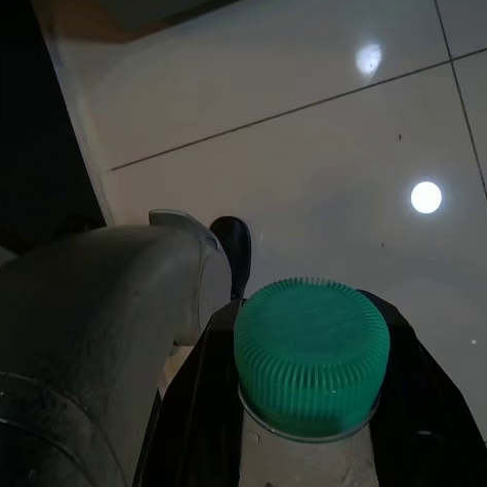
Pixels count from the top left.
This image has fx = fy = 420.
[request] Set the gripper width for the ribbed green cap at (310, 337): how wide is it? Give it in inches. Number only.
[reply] 1.0
